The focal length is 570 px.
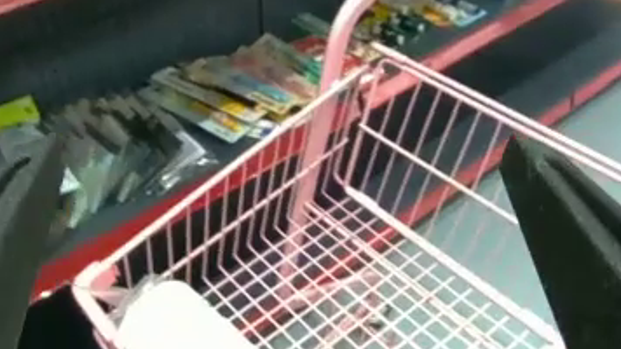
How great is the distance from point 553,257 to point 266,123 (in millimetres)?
886

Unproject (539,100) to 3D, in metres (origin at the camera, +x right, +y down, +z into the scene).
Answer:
(0.600, -0.198, 1.634)

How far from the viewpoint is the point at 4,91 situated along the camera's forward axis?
895 mm

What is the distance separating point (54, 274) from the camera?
31.29 inches

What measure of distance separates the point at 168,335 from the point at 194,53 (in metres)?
0.77

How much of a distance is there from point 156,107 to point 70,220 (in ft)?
0.92

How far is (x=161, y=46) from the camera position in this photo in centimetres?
106.0

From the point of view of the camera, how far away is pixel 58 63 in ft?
3.07

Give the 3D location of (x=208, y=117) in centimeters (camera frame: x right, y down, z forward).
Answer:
(-18.0, -9.8, 98.5)

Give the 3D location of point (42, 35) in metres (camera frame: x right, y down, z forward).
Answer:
(-0.437, -0.227, 0.892)

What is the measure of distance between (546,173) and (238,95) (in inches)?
36.72

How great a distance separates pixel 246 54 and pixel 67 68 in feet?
1.12

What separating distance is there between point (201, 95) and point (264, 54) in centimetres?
16.9

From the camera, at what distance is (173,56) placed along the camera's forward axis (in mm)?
1091

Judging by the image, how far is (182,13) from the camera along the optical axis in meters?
1.05

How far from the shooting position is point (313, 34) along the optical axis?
48.36 inches

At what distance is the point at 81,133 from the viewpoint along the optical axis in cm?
90.6

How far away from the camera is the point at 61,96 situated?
3.197 ft
